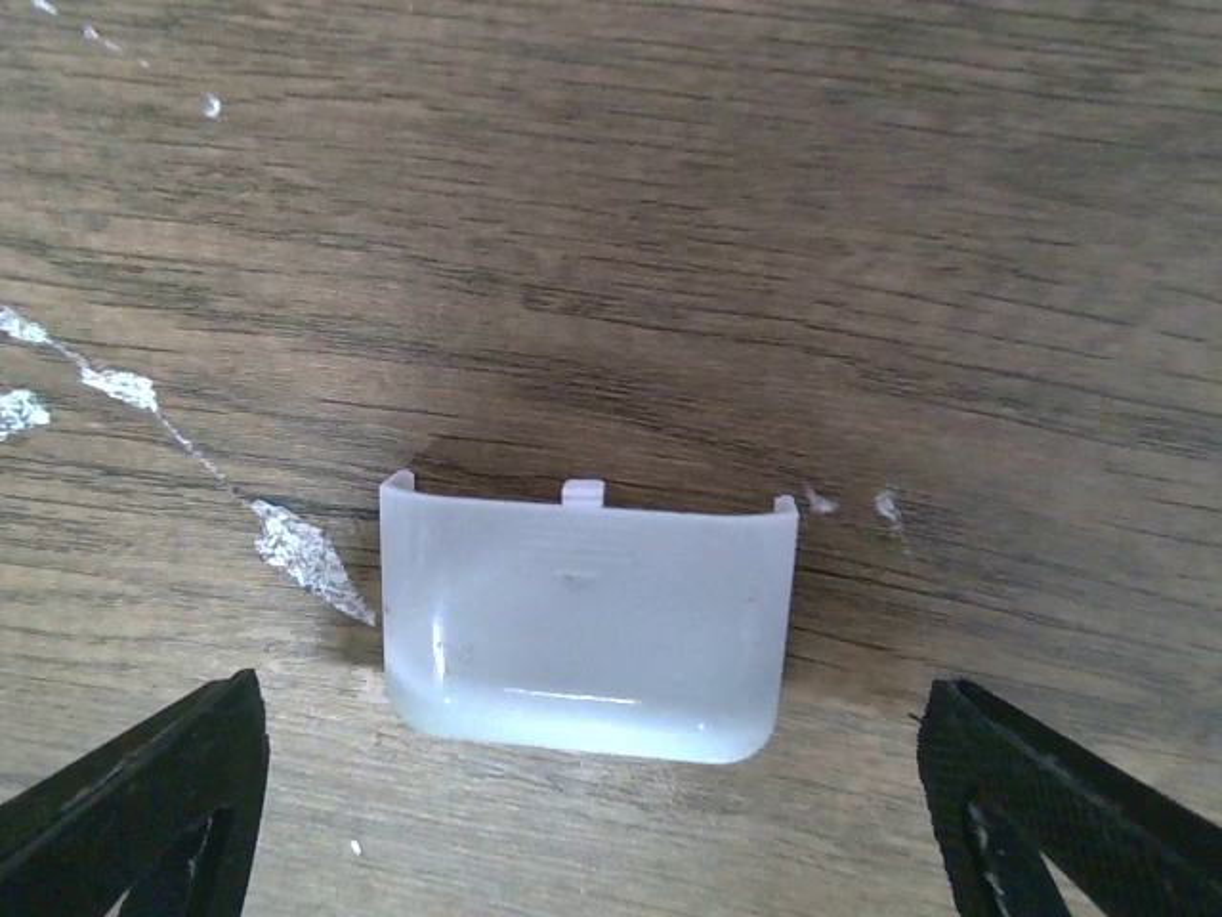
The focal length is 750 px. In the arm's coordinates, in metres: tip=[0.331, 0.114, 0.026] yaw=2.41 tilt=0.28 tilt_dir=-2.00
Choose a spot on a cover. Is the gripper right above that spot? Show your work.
Cover: at (587, 621)
Going straight down, the gripper lands at: (620, 720)
Error right in the image ~ -0.004 m
Error up in the image ~ 0.013 m
Image right, in the arm's axes = (cos(yaw), sin(yaw)) = (cos(2.41), sin(2.41)) = (-0.744, 0.668)
Image up, in the arm's axes = (-sin(yaw), cos(yaw)) = (-0.668, -0.744)
Move = error right * image right + error up * image up = -0.004 * (-0.744, 0.668) + 0.013 * (-0.668, -0.744) = (-0.006, -0.012) m
Target = tip + move = (0.331, 0.114) + (-0.006, -0.012) = (0.325, 0.102) m
Length of the move = sqrt((-0.006)**2 + (-0.012)**2) = 0.013 m
Lined up (within 0.02 m)? 0.013 < 0.02, so yes
